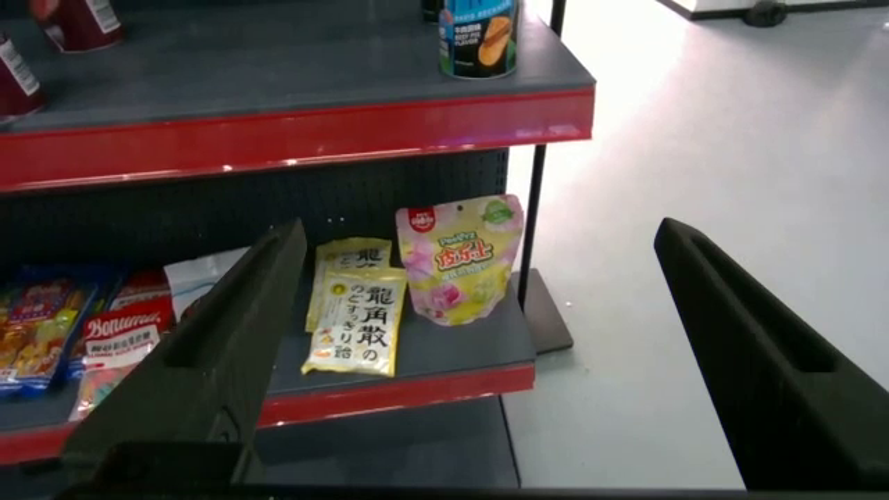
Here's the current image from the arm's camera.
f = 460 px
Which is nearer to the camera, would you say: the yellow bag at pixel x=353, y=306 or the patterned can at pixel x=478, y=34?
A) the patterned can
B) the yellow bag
A

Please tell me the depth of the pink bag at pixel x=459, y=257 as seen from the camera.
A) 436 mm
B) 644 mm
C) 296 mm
B

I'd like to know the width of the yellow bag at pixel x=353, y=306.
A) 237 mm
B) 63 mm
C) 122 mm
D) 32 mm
C

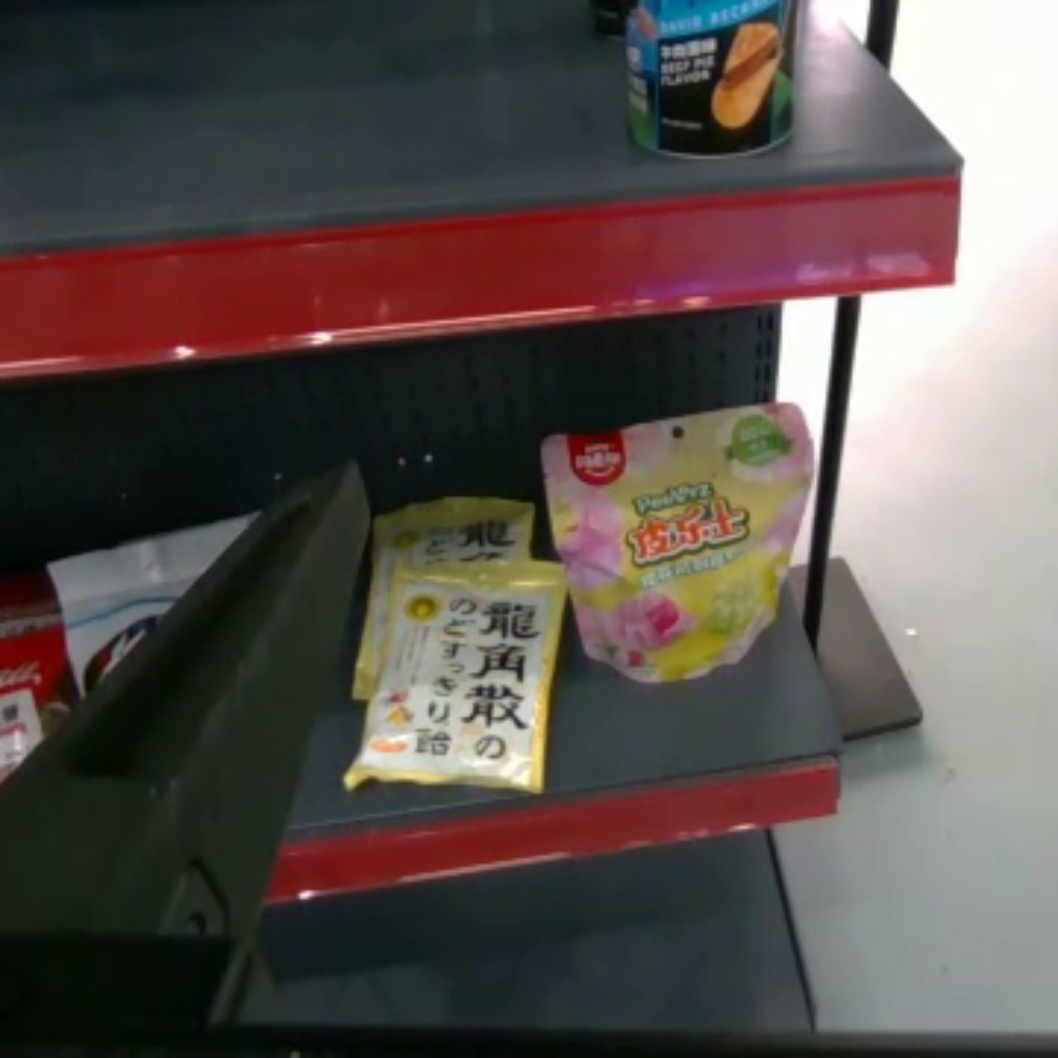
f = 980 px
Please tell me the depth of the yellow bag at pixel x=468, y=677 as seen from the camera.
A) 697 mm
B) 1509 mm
A

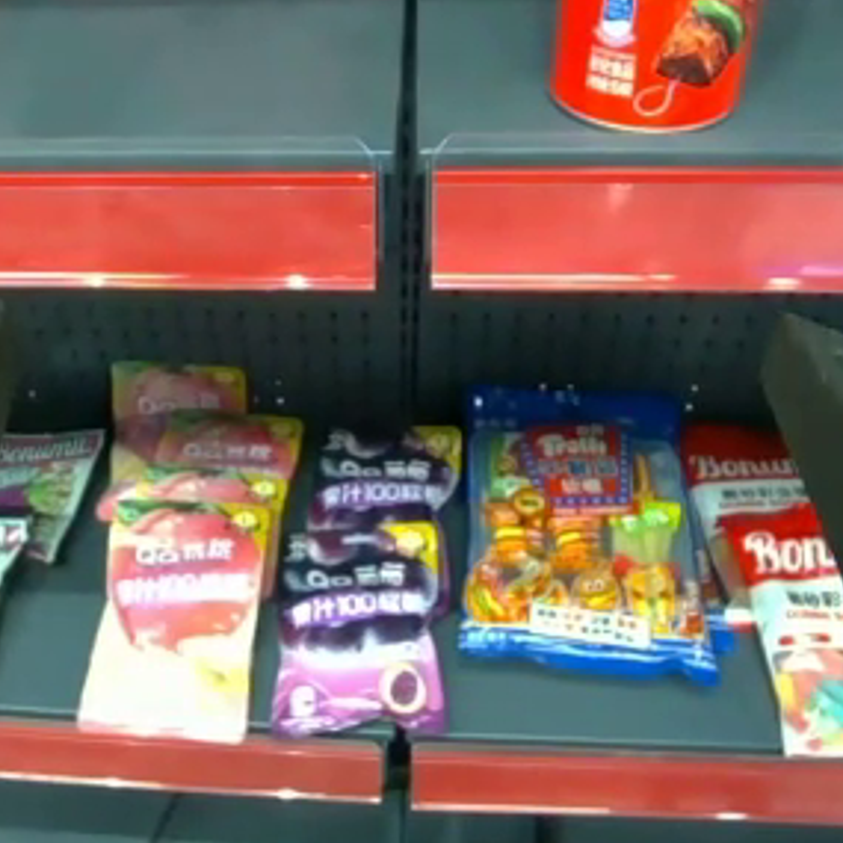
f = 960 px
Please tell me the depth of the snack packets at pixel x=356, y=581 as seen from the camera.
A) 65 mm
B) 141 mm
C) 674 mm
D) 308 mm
C

